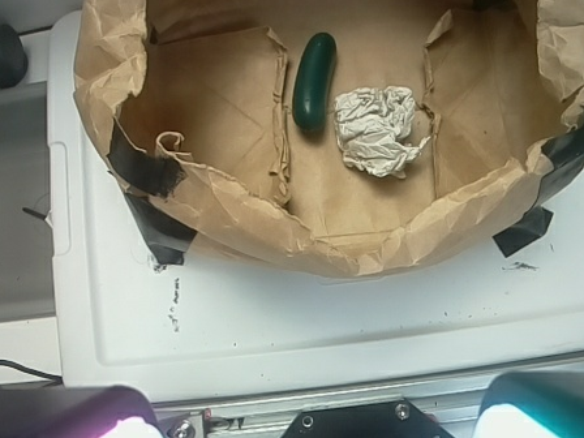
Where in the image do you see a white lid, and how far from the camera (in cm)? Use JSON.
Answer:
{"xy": [364, 320], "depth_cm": 28.2}

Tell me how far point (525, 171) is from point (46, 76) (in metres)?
0.353

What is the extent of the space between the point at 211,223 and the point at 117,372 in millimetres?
172

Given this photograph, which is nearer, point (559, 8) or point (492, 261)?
point (559, 8)

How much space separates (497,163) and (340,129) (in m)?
0.113

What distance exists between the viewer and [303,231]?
0.159 m

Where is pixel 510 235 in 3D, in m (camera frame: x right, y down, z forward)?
(0.148, 0.010, 0.285)

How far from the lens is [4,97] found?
0.349 m

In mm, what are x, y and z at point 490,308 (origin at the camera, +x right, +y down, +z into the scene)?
(133, 59, 278)

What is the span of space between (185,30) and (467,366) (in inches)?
12.09

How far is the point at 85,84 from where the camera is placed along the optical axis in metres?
0.207

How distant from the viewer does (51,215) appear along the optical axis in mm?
312

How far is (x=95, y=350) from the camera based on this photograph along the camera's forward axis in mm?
289

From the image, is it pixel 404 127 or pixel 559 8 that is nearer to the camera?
pixel 559 8

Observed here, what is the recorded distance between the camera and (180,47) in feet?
1.055

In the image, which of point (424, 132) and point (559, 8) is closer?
point (559, 8)

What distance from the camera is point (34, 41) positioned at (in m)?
0.354

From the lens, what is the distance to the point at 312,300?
28.7cm
